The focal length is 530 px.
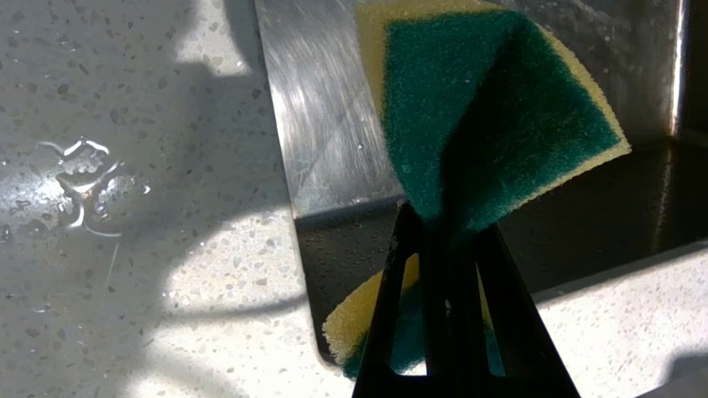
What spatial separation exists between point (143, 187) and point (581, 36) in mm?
460

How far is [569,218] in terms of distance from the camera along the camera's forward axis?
1.387 feet

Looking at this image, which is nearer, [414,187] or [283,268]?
[414,187]

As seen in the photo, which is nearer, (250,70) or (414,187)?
(414,187)

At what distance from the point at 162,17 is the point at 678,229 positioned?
1.203 ft

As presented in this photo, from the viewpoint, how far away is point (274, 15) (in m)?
0.44

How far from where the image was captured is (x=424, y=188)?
0.325 ft

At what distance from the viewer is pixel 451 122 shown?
0.317 ft

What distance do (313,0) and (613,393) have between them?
0.38 metres

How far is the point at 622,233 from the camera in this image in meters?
0.38

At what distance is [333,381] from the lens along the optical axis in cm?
27.1

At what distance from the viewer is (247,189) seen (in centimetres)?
23.8

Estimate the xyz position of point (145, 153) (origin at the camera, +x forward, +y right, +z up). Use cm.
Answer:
(22.3, -8.5, 1.8)

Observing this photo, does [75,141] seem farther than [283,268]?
No

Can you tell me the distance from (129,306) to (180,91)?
0.09 m

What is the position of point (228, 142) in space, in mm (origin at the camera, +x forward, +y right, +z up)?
(232, -54, 23)

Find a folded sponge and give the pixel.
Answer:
[485,105]

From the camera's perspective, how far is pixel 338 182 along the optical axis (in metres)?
0.48
